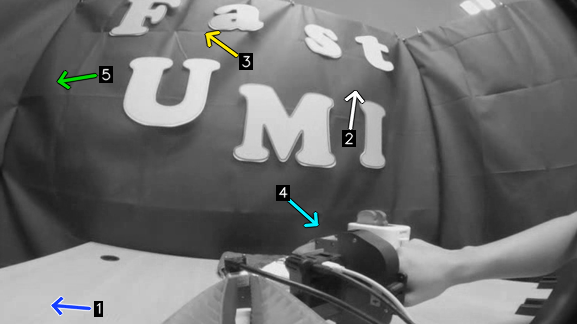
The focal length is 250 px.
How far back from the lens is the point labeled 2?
Roughly 1.045 m
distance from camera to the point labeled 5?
Roughly 0.623 m
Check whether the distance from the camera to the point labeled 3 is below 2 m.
Yes
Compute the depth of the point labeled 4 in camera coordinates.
Roughly 0.864 m
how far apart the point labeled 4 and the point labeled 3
Roughly 1.006 m
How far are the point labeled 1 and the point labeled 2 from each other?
Roughly 1.276 m
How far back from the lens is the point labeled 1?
Roughly 0.193 m
